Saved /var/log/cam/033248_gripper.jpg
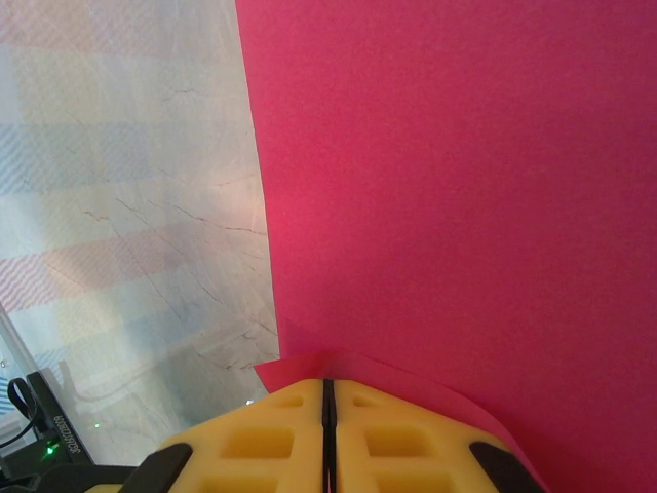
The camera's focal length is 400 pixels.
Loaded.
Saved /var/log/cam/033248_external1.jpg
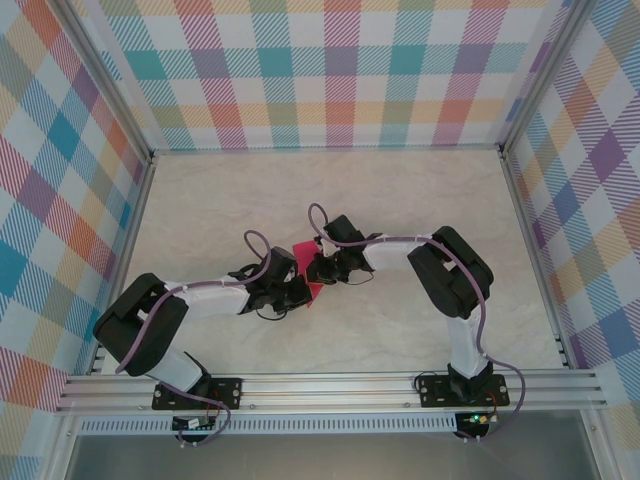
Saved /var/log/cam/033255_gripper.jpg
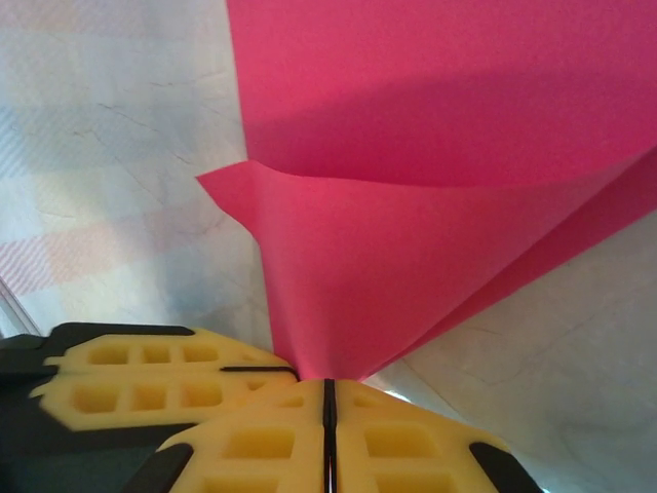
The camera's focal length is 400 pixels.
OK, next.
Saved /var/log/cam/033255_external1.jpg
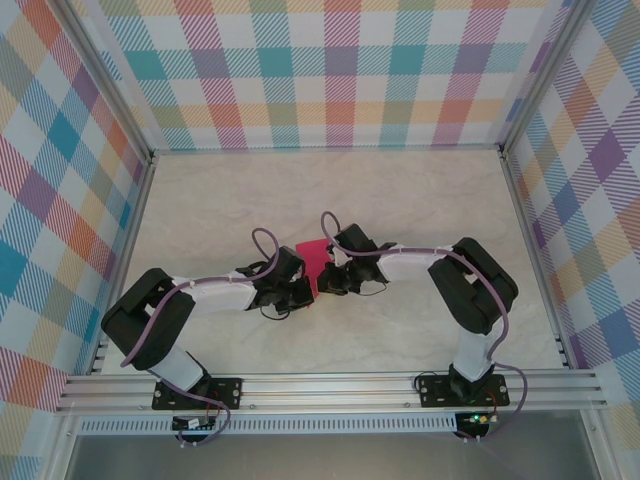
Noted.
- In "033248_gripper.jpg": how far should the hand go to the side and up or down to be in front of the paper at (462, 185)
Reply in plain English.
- Roughly 2.0cm right and 5.4cm up.
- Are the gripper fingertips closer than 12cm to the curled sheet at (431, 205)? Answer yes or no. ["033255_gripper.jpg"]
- yes
